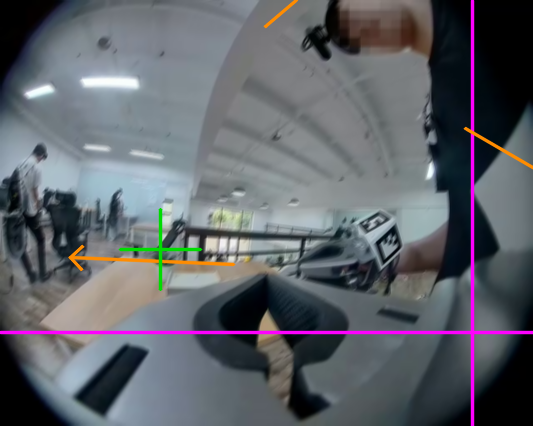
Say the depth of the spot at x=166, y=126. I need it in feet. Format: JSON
{"result_ft": 9.6}
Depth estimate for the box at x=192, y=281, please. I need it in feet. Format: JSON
{"result_ft": 1.6}
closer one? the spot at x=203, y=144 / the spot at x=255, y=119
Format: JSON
{"result": "spot at x=203, y=144"}
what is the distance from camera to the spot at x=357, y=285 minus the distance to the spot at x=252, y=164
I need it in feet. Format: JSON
{"result_ft": -15.8}
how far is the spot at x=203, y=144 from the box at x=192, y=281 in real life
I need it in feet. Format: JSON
{"result_ft": 6.2}
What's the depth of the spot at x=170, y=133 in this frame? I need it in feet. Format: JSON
{"result_ft": 10.9}
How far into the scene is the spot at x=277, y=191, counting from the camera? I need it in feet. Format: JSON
{"result_ft": 23.4}
